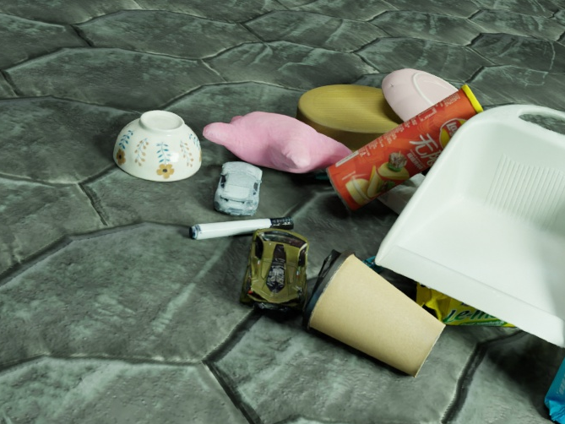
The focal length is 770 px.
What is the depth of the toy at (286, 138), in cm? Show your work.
Opposite edges: (208, 124), (345, 156)
Actual size across the line of sight ≈ 19.6 cm
Apparent size = √((345 - 208)² + (156 - 124)²) = 141 px
Depth = focal length · actual size / apparent size = 770 · 19.6 / 141 = 107.0 cm
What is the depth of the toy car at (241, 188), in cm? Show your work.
Opposite edges: (238, 161), (238, 216)
Actual size across the line of sight ≈ 7.1 cm
Apparent size = 216 - 161 = 55 px
Depth = focal length · actual size / apparent size = 770 · 7.1 / 55 = 99.4 cm
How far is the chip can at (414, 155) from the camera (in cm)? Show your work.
Opposite edges: (337, 194), (481, 107)
Actual size across the line of sight ≈ 21.9 cm
Apparent size = √((481 - 337)² + (194 - 107)²) = 168 px
Depth = focal length · actual size / apparent size = 770 · 21.9 / 168 = 100.4 cm
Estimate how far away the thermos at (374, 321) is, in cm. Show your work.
Opposite edges: (315, 283), (437, 340)
Actual size across the line of sight ≈ 13.7 cm
Apparent size = √((437 - 315)² + (340 - 283)²) = 135 px
Depth = focal length · actual size / apparent size = 770 · 13.7 / 135 = 78.1 cm
